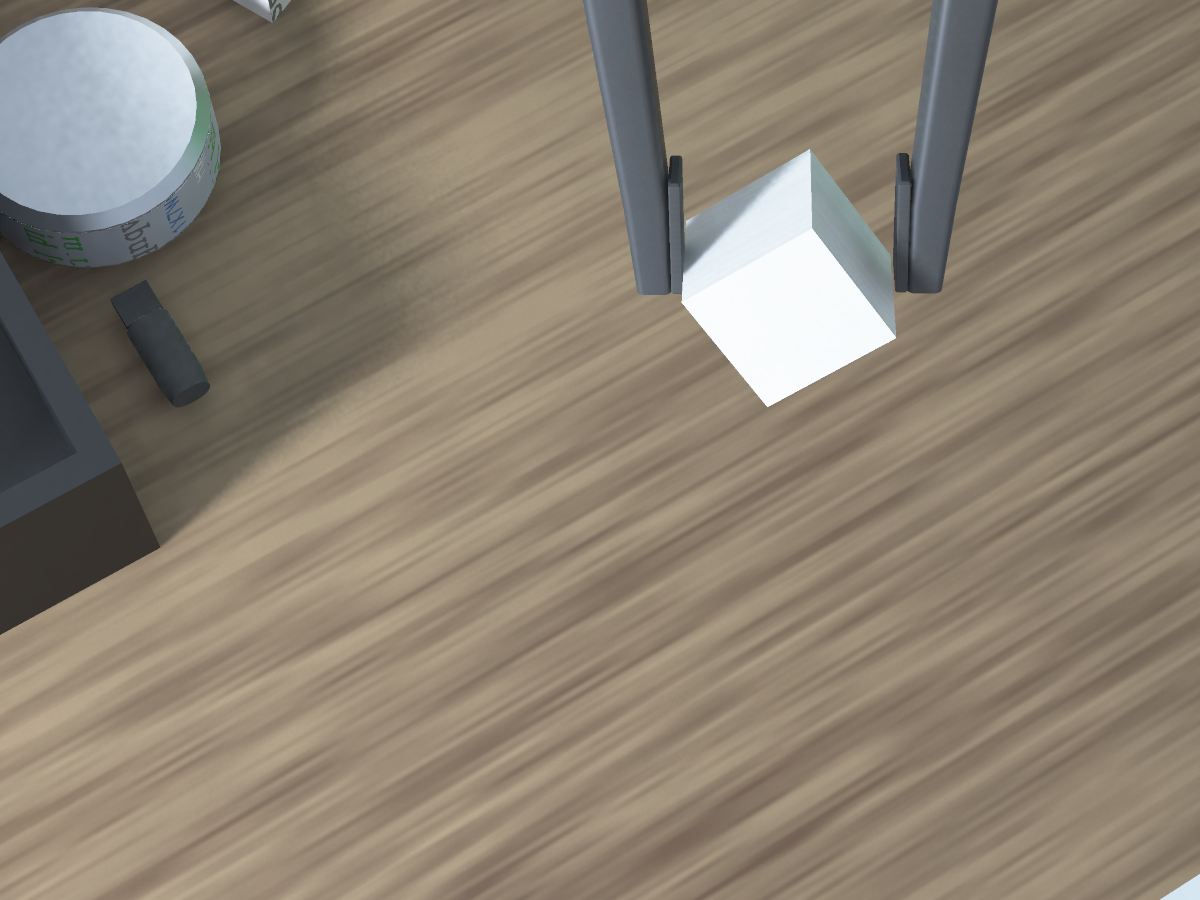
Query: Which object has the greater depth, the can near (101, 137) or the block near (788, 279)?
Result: The can.
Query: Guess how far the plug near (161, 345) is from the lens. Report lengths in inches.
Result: About 31.7 in.
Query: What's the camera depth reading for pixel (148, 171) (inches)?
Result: About 31.7 in.
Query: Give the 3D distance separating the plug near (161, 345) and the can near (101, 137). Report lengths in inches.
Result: About 2.8 in.
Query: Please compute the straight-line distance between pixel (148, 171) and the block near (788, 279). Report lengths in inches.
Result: About 15.7 in.
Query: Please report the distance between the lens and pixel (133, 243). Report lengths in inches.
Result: About 32.2 in.
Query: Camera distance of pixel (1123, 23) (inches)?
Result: About 34.3 in.
